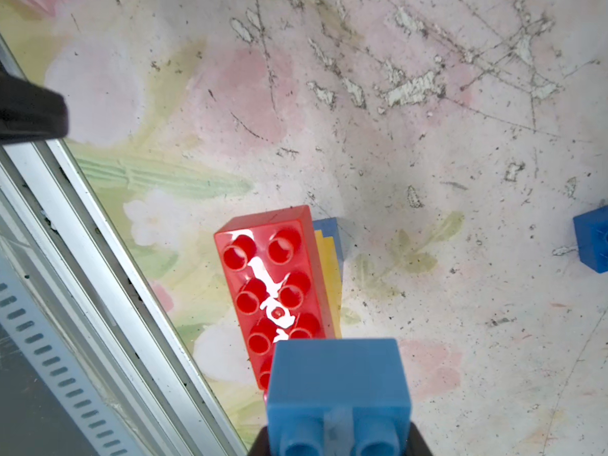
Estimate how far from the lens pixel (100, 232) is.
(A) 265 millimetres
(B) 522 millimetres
(A)
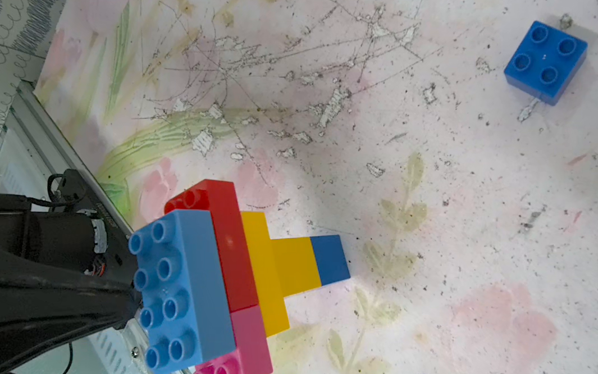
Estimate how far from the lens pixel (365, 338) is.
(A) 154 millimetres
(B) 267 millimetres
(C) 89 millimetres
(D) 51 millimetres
(B)
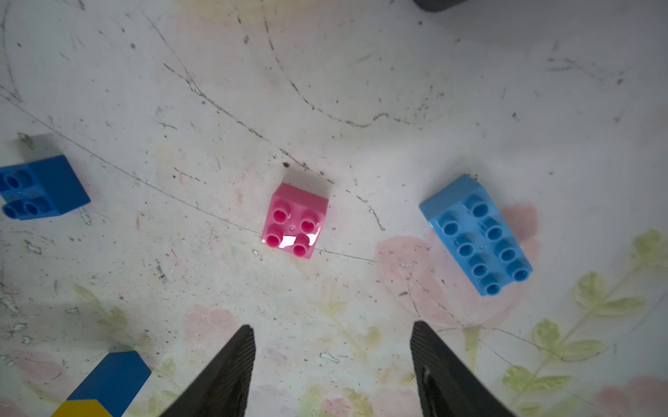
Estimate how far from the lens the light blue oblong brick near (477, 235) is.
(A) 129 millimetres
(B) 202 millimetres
(A)
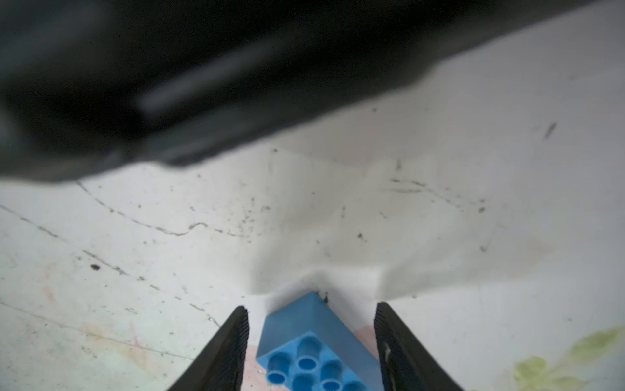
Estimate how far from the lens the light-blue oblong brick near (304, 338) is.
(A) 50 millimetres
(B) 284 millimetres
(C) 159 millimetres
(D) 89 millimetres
(D)
